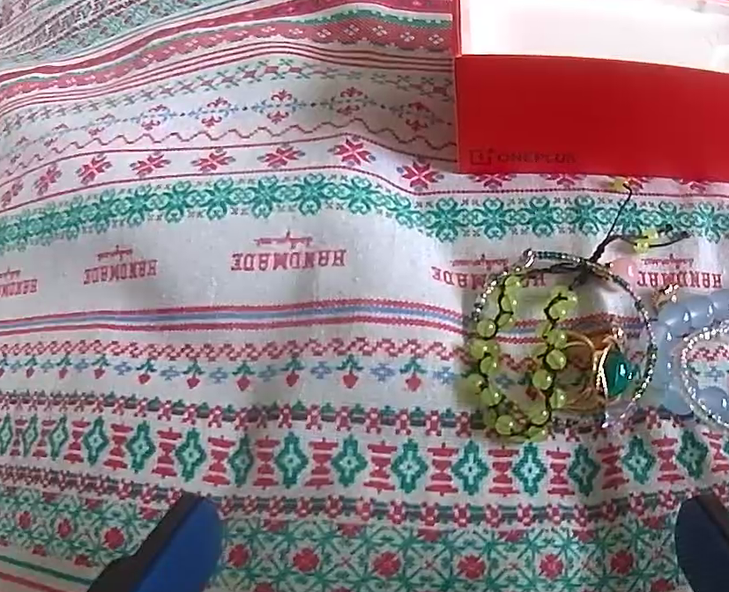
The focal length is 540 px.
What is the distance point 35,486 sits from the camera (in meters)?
0.160

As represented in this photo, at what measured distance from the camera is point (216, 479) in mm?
155

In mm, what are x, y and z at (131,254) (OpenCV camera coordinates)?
(-89, -17, 193)

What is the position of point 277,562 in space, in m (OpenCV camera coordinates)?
(-0.026, 0.071, 0.133)

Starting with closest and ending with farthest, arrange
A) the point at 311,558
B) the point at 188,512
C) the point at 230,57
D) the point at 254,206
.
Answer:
1. the point at 188,512
2. the point at 311,558
3. the point at 254,206
4. the point at 230,57

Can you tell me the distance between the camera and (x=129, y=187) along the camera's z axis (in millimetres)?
201

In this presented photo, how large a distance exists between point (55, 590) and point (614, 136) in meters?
0.252

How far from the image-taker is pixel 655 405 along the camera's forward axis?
145 millimetres

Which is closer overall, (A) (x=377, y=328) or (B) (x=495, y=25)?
(A) (x=377, y=328)

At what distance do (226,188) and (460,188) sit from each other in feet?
0.290

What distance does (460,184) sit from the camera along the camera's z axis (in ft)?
0.673

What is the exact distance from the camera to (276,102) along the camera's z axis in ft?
0.723

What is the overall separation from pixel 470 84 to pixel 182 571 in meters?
0.161

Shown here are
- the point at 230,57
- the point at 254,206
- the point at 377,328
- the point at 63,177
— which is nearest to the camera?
the point at 377,328

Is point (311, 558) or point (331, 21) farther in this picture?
point (331, 21)

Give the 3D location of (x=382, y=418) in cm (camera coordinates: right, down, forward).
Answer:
(0.5, 3.6, 15.6)

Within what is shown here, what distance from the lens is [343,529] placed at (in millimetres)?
137

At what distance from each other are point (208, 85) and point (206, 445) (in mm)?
164

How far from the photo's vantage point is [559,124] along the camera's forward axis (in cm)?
17.7

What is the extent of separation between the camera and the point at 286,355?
0.560ft

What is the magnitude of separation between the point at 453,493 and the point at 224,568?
0.226 feet

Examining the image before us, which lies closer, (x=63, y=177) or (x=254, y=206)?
(x=254, y=206)

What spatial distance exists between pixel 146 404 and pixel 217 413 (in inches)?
1.04
